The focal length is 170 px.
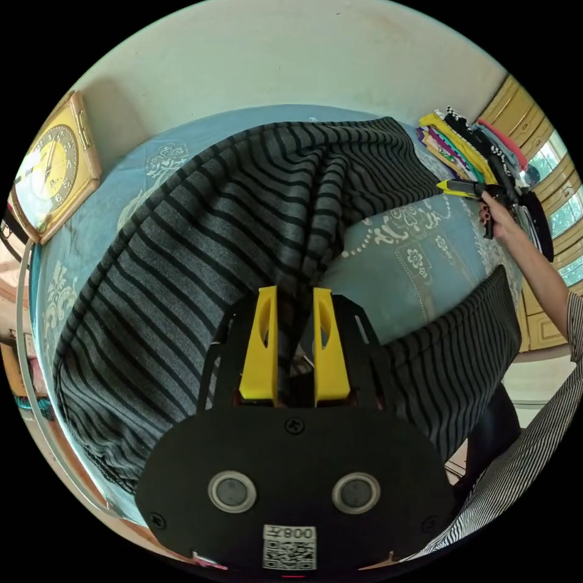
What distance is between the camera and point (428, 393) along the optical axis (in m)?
0.301

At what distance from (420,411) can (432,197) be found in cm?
77.5

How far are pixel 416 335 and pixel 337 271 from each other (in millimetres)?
250

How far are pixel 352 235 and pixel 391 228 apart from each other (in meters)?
0.142

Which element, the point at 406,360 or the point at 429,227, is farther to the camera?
the point at 429,227

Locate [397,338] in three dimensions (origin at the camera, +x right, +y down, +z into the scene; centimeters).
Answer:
(24.8, 10.9, 34.8)

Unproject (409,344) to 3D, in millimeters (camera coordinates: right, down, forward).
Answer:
(270, 120, 329)

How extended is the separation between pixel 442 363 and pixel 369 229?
0.416 meters

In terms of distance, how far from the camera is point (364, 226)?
0.410 meters

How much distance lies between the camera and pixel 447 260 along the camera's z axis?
432mm

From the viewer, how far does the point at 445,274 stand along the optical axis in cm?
41.5

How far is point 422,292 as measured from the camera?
38.6cm

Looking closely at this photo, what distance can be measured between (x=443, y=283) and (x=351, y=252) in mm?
333

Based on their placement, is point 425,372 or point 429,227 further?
point 429,227

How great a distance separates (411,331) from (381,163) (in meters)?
0.527

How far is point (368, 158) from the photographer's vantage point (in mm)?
424

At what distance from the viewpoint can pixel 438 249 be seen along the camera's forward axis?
437mm

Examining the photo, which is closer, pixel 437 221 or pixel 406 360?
pixel 406 360

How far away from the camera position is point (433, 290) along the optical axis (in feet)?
1.289

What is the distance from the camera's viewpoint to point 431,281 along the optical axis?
1.310 ft

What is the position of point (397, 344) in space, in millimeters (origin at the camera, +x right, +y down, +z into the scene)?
(238, 119, 332)
